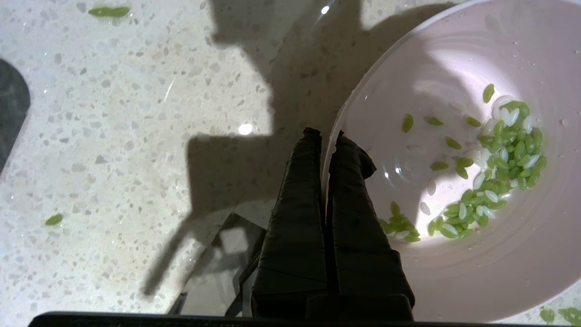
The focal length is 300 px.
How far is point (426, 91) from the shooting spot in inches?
6.25

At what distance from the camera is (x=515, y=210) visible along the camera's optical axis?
17.5 centimetres

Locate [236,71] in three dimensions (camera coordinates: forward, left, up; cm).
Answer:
(13.6, 2.8, 4.5)

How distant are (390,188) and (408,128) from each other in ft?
0.115

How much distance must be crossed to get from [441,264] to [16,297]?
234 millimetres

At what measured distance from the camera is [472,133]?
16.6 centimetres

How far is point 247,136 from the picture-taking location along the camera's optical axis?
14.4 centimetres

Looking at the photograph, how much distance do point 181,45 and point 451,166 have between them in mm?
155

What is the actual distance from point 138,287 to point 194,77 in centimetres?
11.5

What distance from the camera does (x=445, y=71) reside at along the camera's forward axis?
6.05 inches

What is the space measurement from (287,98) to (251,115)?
1.9 cm

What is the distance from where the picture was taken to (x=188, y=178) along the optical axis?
0.477 feet

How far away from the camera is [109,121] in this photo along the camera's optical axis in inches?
5.31

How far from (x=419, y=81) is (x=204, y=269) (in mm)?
152

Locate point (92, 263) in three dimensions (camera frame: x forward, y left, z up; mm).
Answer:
(151, 106, -48)

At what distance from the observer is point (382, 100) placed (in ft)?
0.506

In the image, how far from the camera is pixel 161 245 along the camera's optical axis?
15.2 centimetres

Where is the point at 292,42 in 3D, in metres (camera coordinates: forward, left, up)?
(0.134, 0.001, 0.058)
